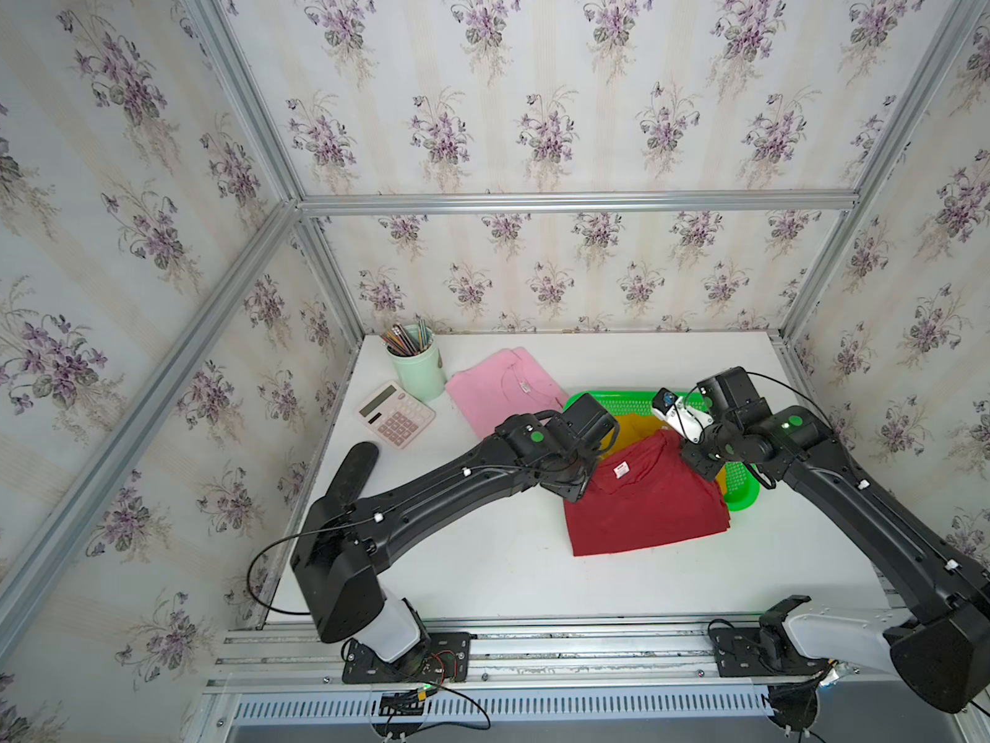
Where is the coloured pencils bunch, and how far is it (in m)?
(399, 341), 1.025 m
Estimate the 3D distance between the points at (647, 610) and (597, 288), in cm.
74.3
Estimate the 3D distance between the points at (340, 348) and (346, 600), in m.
0.92
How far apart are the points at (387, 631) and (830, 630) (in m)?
0.56
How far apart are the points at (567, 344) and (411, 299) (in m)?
0.43
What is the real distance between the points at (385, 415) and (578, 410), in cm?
61.8
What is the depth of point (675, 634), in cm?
78.2
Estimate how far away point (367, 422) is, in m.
1.02
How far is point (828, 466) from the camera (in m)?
0.49
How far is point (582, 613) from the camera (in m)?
0.80
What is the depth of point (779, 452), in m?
0.52
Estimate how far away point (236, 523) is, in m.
0.81
